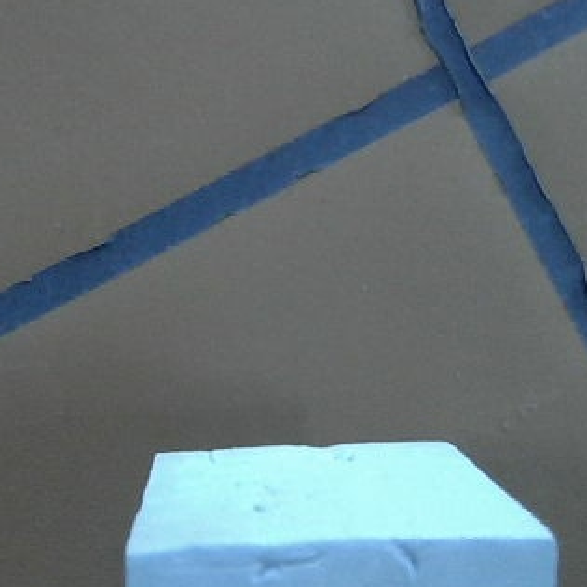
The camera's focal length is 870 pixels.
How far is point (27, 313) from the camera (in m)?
0.208
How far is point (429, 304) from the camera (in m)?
0.215
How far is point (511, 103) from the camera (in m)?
0.218
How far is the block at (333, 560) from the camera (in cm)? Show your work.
Actual span ≈ 6.5 cm
Endpoints: (125, 560), (556, 560)
Span in pixels = 556 - 125 = 431 px
Distance from the camera = focal length · actual span / span in pixels = 870 · 6.5 / 431 = 13.1 cm
